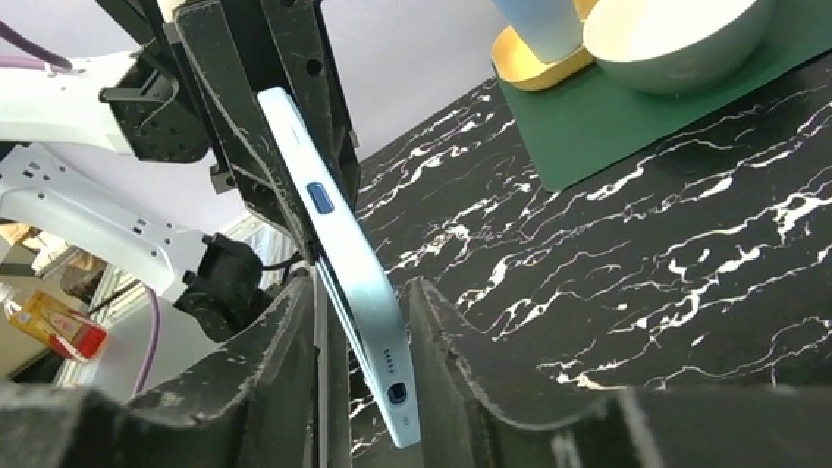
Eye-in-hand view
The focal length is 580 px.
the phone at (351, 272) offset left or right: 0.3 cm left
depth reading for the phone at (351, 272): 15.1 cm
